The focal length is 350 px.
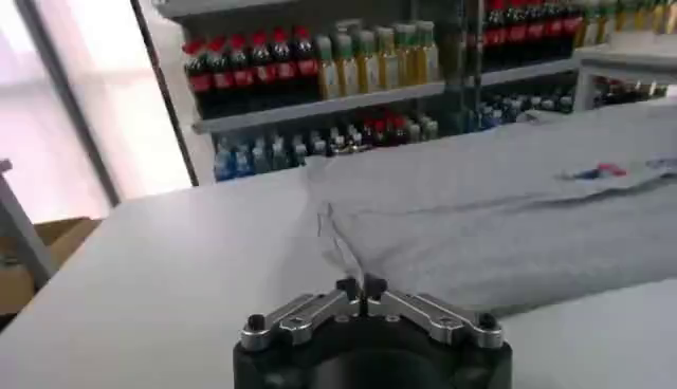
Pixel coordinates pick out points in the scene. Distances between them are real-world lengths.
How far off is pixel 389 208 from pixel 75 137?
1940 millimetres

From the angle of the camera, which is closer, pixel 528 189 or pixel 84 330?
pixel 84 330

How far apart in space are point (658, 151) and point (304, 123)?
1.192m

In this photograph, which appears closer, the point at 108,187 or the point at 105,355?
the point at 105,355

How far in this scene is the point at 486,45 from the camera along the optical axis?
124.1 centimetres

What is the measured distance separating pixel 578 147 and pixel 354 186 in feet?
0.931

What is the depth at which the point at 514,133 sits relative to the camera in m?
0.498

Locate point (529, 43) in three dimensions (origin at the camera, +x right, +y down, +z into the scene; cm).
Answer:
(69.5, -56.8, 126.8)

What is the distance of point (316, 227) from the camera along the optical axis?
0.340m

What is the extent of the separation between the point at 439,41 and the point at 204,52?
79.7cm

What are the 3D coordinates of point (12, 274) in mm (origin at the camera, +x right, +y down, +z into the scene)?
(-1330, 306, 1411)

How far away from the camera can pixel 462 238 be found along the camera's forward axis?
295mm

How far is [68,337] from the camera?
248 millimetres

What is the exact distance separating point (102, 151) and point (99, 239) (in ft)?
5.527

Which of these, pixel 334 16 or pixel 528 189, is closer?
pixel 528 189

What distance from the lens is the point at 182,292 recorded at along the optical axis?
0.277 m

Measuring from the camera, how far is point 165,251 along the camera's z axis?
336mm

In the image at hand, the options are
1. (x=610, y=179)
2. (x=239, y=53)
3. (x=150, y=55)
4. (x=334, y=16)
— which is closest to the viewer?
(x=610, y=179)

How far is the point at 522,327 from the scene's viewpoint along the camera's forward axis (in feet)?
0.685

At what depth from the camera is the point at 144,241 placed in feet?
1.175

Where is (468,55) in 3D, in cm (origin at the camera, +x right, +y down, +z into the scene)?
(41.6, -46.4, 112.3)

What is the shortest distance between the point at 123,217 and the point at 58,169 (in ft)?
5.899

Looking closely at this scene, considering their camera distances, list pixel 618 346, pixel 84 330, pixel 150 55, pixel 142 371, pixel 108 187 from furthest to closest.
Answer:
pixel 108 187, pixel 150 55, pixel 84 330, pixel 142 371, pixel 618 346
